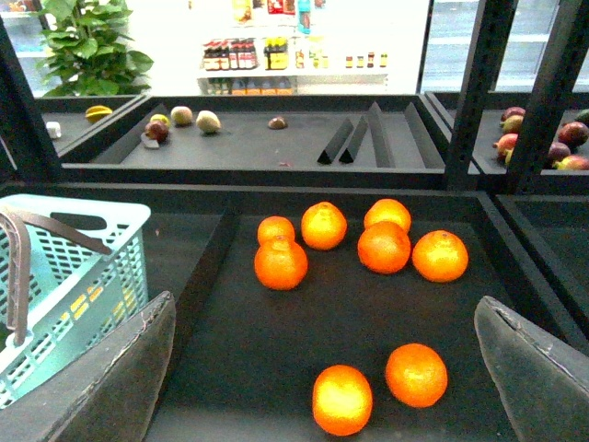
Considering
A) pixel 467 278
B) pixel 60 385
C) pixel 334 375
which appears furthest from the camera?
pixel 467 278

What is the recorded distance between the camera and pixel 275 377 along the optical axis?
0.534 metres

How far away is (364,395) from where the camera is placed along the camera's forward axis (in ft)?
1.468

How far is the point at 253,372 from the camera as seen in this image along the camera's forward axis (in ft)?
1.779

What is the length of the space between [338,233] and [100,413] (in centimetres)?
68.5

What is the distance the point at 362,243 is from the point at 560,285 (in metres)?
0.322

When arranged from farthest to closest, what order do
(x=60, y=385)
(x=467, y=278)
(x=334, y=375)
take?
(x=467, y=278) → (x=334, y=375) → (x=60, y=385)

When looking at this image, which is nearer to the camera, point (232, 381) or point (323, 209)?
point (232, 381)

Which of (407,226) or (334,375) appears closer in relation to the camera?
(334,375)

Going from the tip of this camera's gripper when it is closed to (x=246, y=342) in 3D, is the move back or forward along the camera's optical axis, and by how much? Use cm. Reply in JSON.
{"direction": "forward", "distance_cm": 48.7}

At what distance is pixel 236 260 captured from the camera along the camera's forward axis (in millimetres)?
759

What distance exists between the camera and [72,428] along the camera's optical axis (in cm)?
6.0

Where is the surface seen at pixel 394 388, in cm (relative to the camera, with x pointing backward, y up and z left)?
(-47.8, -21.4, -13.0)

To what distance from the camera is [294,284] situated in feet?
2.179

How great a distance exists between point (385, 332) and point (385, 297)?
0.079 metres

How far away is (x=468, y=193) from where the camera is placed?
808mm

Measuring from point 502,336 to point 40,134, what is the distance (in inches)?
41.75

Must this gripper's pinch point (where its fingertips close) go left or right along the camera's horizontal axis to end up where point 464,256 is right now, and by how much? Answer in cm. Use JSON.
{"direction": "right", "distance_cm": 29.6}

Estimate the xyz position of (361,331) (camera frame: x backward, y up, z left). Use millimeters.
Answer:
(-594, -173, -108)

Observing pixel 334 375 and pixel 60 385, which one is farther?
pixel 334 375

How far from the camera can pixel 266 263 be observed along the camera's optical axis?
2.132 ft

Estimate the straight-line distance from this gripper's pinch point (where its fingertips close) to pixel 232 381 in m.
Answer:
0.489

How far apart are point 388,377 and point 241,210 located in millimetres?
514

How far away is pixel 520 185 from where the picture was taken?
80.2 centimetres

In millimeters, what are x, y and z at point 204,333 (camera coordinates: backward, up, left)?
(-604, -179, 149)

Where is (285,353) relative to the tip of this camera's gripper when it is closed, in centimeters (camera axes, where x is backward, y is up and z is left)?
(-46.8, -17.6, 2.2)

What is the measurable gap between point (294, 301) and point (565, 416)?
59.6 cm
